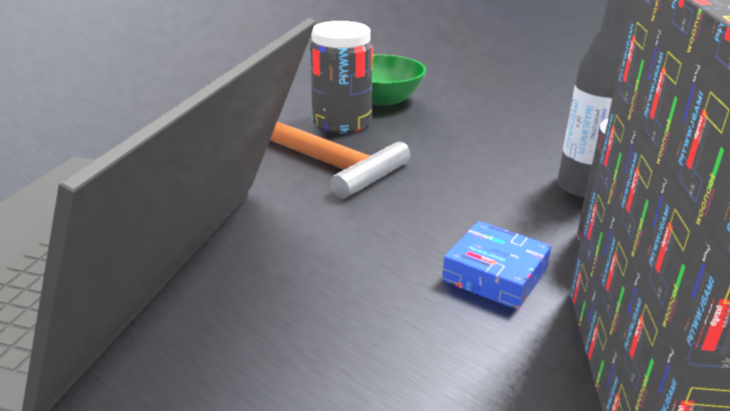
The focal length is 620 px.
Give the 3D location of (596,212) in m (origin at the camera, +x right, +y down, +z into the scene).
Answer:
(0.174, 0.005, 0.465)

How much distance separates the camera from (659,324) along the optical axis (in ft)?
1.095

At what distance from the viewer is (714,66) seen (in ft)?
0.939

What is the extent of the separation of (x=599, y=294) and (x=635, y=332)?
0.256 ft

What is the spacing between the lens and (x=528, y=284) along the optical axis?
516mm

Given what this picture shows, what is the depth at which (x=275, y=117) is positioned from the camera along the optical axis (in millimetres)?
604

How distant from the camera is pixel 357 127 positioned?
2.656 ft

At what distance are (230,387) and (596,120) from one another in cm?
43.8

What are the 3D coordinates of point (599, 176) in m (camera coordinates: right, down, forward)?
(0.176, -0.022, 0.463)

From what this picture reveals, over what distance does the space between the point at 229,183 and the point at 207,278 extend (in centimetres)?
8.9

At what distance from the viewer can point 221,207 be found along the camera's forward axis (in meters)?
0.591

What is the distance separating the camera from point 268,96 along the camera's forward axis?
0.541 meters

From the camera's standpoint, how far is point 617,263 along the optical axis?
0.409 m

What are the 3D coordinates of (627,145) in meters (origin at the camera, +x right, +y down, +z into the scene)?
(0.171, -0.039, 0.403)

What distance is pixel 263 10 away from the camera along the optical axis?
1371 mm

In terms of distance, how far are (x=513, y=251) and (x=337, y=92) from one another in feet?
1.122
